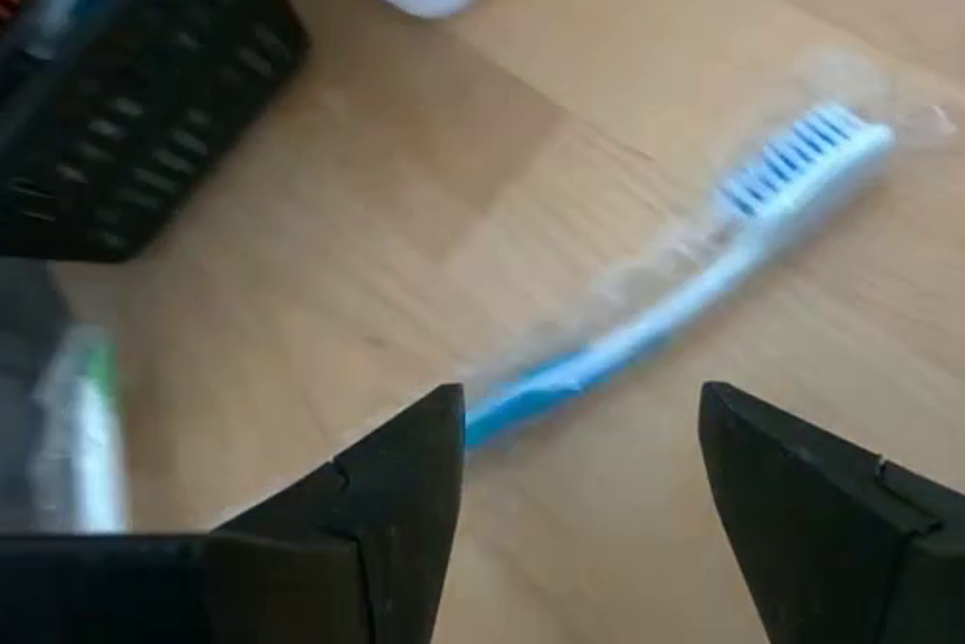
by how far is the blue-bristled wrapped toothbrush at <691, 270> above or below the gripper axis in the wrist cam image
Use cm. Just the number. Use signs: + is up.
+1.7
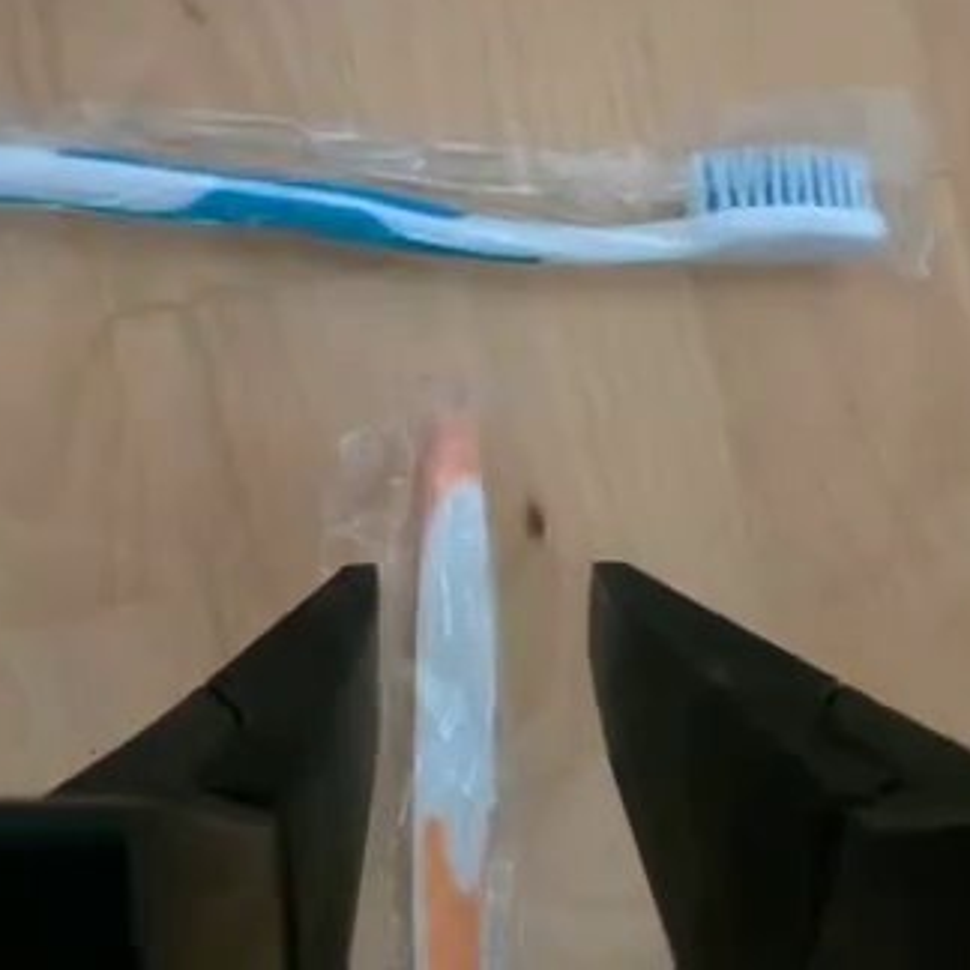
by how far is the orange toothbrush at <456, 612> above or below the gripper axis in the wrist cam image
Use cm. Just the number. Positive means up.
-2.4
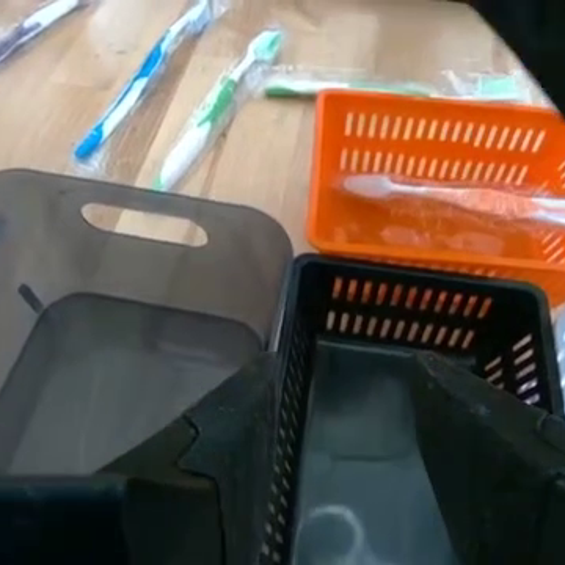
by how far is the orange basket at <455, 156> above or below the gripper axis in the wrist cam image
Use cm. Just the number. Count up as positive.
+2.1
